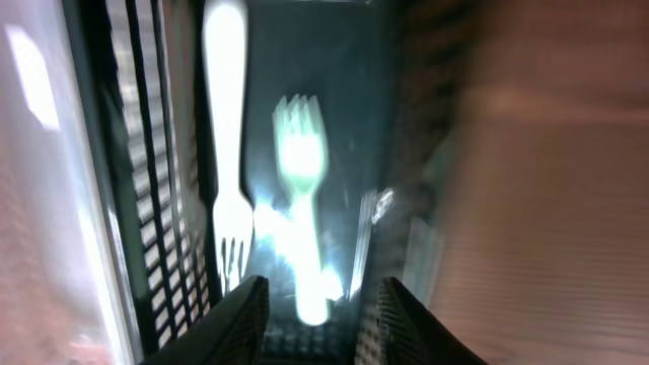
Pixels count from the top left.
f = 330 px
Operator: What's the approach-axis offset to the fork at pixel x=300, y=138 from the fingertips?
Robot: About 11.4cm along the axis.
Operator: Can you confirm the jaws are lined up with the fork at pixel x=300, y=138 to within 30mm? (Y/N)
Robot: Y.
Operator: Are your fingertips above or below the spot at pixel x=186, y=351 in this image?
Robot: The fingertips appear above the spot at pixel x=186, y=351 in the image.
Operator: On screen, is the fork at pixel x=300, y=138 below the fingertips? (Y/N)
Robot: N.
